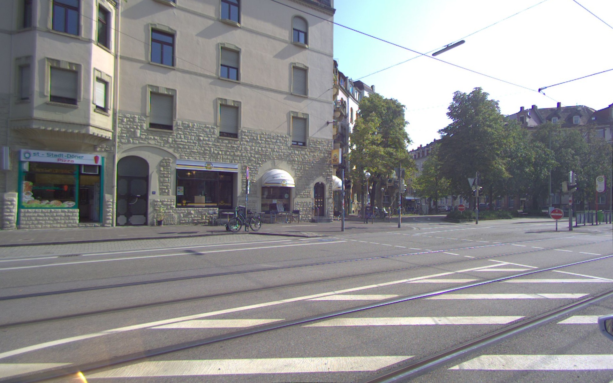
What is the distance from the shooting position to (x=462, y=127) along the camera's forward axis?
31.7 metres

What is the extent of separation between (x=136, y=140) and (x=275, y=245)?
425 inches

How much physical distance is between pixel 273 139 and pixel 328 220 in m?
6.58

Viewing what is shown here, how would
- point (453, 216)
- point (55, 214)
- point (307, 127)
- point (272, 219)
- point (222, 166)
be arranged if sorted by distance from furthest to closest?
point (453, 216) → point (307, 127) → point (272, 219) → point (222, 166) → point (55, 214)

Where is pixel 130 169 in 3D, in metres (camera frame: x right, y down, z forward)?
(-9.49, -1.26, 16.68)

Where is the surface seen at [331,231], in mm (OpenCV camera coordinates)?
(1209, 1915, 16492)

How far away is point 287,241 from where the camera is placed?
40.5 ft

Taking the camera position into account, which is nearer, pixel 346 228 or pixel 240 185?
pixel 346 228

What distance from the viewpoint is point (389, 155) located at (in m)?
34.9

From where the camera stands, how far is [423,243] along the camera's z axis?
11353mm

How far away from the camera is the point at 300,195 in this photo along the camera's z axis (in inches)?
865

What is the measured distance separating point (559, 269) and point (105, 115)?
18.7 meters

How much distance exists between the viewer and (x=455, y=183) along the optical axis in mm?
35617

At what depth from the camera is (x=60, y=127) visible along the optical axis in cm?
1413

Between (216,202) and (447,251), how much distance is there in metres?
14.5

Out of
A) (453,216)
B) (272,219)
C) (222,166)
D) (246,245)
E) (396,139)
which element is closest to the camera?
(246,245)

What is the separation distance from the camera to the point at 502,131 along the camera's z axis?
105ft

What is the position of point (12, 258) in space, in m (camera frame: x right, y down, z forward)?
(-8.30, 1.73, 8.82)

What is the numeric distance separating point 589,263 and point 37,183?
23822 mm

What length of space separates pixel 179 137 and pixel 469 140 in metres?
26.6

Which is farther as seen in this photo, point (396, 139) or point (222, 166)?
point (396, 139)

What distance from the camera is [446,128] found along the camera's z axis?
32815mm

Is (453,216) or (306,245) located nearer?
(306,245)
